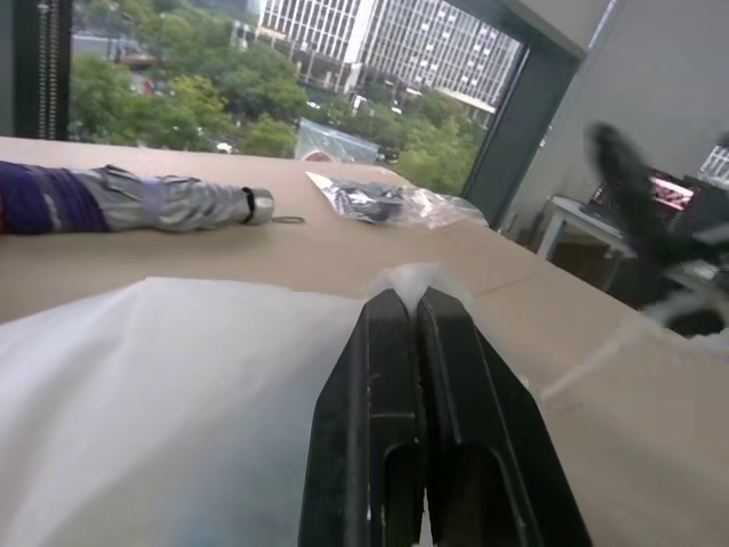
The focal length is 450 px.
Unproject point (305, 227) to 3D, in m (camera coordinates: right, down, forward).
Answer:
(-0.064, -0.051, 0.489)

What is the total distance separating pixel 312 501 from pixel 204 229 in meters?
0.380

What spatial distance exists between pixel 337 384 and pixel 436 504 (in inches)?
0.87

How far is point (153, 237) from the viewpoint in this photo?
1.209 feet

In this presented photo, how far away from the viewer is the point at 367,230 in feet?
1.813

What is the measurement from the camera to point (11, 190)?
282 millimetres

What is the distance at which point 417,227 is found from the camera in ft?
2.096

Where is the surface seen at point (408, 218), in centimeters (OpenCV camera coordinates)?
(5.9, -7.7, 61.8)

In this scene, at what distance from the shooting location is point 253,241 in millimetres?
424

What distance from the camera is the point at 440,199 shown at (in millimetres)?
690

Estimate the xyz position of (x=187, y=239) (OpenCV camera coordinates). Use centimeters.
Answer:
(-15.2, -3.0, 38.6)

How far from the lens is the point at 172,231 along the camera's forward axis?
384 millimetres

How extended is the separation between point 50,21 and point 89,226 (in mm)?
528

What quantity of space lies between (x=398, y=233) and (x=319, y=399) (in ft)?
1.732

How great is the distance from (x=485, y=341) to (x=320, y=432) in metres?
0.030

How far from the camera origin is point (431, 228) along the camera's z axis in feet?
2.179

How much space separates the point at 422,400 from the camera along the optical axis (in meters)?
0.066
